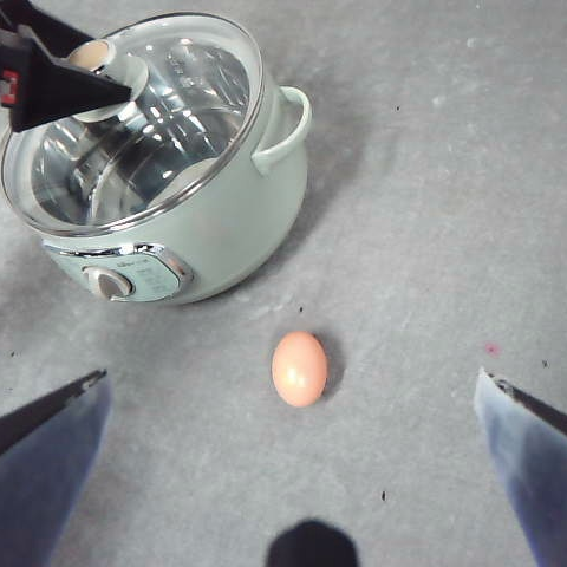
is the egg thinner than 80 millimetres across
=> Yes.
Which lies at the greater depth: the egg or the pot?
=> The pot.
